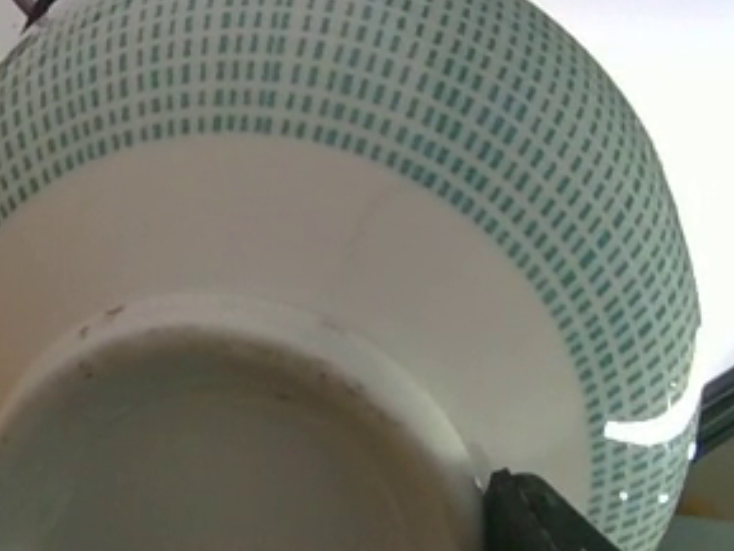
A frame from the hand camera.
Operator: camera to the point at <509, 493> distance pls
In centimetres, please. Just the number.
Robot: 8.9
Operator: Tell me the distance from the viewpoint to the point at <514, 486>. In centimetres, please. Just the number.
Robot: 9.0
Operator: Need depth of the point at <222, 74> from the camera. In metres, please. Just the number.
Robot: 0.091
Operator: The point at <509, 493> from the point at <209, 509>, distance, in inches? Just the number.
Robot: 1.0
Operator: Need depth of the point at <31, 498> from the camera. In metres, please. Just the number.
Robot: 0.086
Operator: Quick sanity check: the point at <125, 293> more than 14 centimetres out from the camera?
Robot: No.
